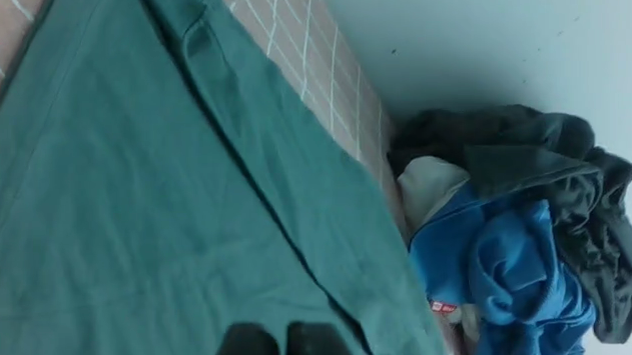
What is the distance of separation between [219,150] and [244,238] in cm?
4.9

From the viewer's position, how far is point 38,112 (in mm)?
341

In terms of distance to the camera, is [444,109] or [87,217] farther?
[444,109]

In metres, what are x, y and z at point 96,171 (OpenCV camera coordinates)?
(-0.090, -0.002, 0.365)

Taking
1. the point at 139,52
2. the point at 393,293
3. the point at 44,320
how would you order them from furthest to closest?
1. the point at 393,293
2. the point at 139,52
3. the point at 44,320

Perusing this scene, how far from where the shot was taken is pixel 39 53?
14.00 inches

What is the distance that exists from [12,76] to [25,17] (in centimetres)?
3.6

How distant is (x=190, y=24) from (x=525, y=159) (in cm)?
38.6

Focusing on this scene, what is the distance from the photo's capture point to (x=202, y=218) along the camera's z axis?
1.436ft

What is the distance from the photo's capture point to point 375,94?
87.2cm

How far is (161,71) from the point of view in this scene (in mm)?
452

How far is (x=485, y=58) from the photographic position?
836 mm

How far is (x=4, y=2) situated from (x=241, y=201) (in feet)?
0.58

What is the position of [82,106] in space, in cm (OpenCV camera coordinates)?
(-9.7, -3.0, 37.2)

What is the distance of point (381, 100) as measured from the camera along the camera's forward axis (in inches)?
34.35

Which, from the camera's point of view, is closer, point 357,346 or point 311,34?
point 357,346

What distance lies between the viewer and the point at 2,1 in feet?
1.15

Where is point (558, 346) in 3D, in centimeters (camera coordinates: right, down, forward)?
(21.2, 14.8, 81.0)

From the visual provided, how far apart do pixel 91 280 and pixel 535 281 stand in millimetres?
492

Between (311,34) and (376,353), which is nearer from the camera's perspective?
(376,353)

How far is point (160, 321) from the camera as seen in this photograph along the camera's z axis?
0.37m

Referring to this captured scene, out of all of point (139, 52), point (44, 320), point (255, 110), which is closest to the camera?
point (44, 320)

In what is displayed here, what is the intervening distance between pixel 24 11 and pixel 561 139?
0.57 m
